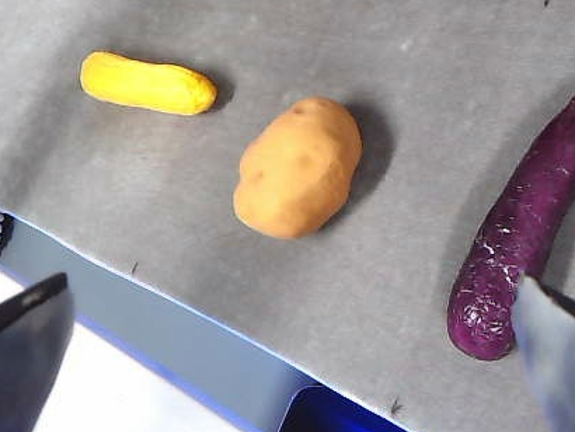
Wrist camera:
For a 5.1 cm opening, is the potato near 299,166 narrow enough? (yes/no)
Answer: no
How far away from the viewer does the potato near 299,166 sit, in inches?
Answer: 14
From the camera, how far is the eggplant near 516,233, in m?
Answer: 0.31
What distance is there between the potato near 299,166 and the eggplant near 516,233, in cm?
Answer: 12
